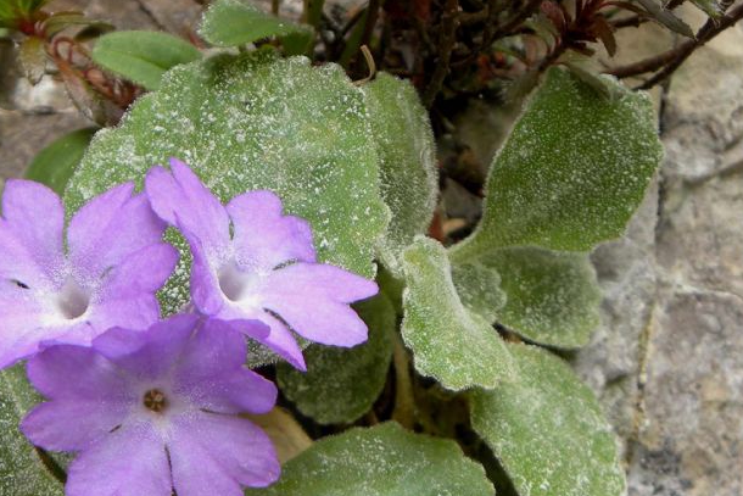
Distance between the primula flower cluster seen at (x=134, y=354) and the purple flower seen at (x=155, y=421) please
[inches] 0.4 in.
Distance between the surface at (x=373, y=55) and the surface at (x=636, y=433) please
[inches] 2.3 in.
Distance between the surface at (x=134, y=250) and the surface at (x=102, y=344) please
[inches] 0.5 in.
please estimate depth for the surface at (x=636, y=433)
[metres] 0.232 m.
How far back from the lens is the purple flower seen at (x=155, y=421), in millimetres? 182 mm.
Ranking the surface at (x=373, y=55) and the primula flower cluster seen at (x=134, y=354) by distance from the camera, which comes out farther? The surface at (x=373, y=55).
